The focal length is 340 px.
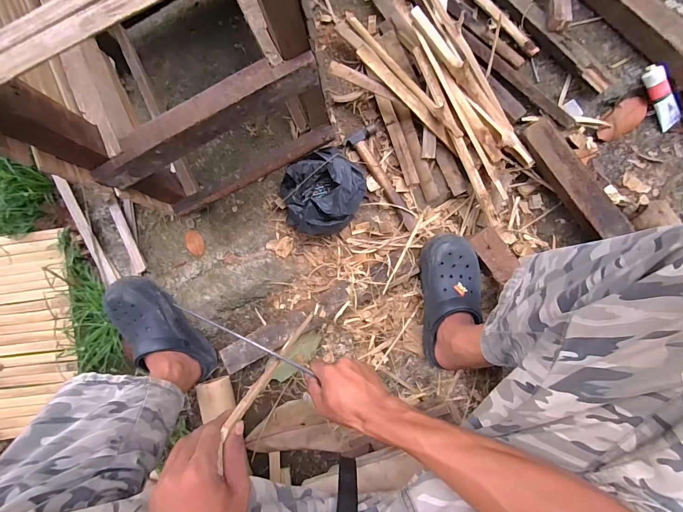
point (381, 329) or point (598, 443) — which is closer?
point (598, 443)

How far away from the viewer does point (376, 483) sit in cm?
47.9

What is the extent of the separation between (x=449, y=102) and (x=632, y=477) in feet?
2.04

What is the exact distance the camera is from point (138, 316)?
2.170 ft

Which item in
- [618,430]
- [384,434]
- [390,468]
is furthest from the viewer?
[390,468]

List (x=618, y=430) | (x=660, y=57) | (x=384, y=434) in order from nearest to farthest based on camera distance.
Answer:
(x=618, y=430) → (x=384, y=434) → (x=660, y=57)

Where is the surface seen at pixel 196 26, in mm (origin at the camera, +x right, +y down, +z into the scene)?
(-358, -566, 828)

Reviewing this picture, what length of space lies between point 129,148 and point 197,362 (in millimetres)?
439

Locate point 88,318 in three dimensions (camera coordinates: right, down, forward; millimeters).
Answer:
(-566, 139, 752)

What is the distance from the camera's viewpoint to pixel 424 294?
0.70 m

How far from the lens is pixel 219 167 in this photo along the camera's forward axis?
77.0 cm

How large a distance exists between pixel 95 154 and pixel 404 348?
2.113 ft

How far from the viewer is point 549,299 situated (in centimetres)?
42.5

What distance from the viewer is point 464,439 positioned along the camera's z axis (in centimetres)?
34.4

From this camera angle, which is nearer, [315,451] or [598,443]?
[598,443]

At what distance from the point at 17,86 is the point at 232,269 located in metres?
0.45

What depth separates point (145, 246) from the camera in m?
0.76

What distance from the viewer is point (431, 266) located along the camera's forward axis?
0.66 m

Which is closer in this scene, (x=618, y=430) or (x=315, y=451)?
(x=618, y=430)

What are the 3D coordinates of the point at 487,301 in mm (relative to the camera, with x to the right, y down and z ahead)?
(311, 97, 716)

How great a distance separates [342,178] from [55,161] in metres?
0.45

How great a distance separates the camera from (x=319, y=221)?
661 mm

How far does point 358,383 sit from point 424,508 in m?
0.15
